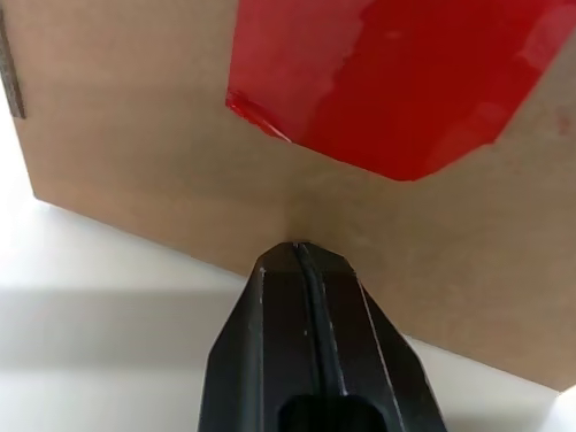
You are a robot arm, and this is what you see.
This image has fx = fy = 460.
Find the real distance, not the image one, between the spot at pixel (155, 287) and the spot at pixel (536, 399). The Euclidean distance from the spot at pixel (155, 287) to the spot at pixel (536, 399) measures 0.093 m.
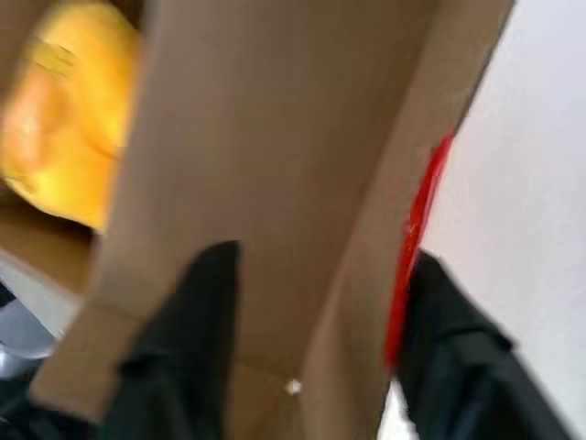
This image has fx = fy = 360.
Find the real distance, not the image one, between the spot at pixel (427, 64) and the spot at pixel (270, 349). The Euclidean distance from the spot at pixel (427, 64) to the spot at pixel (270, 349) measures 0.090 m.
